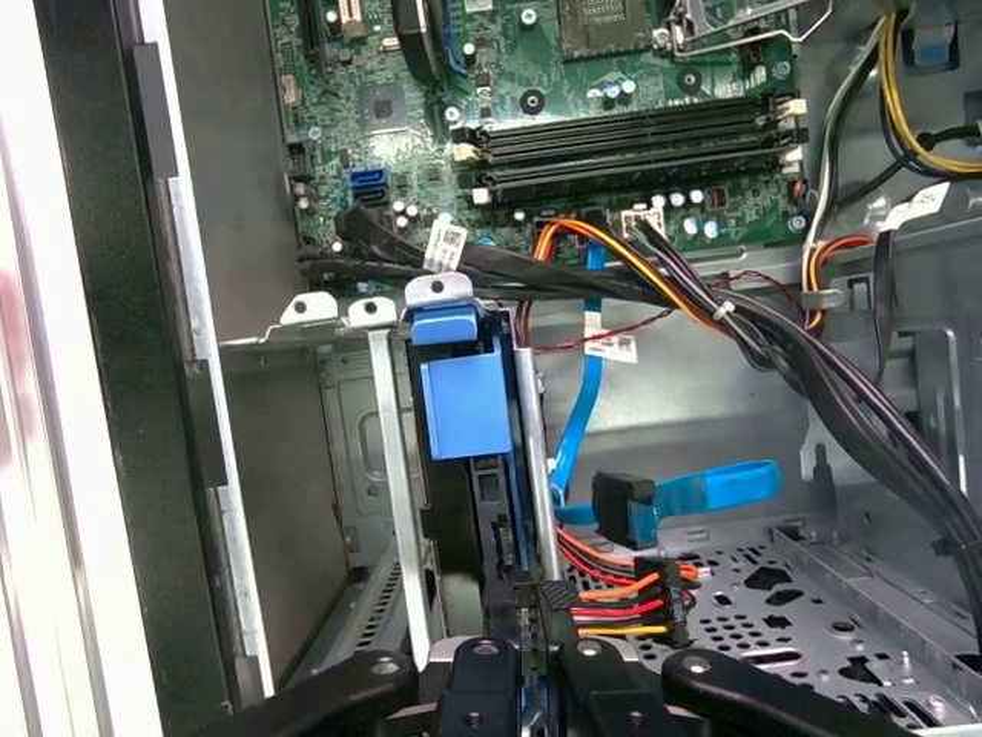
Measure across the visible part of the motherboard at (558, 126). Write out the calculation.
Physical size ~ 24.1 cm
Endpoints: (284, 126), (800, 126)
Size in the image = 800 - 284 = 516 px
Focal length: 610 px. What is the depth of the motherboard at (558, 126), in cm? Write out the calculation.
Distance from the camera = focal length * physical size / size in the image = 610 * 24.1 / 516 = 28.5 cm
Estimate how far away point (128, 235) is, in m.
0.141
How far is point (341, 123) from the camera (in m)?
0.291
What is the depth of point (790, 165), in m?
0.288
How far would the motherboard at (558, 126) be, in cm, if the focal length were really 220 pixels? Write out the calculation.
Distance from the camera = focal length * physical size / size in the image = 220 * 24.1 / 516 = 10.3 cm
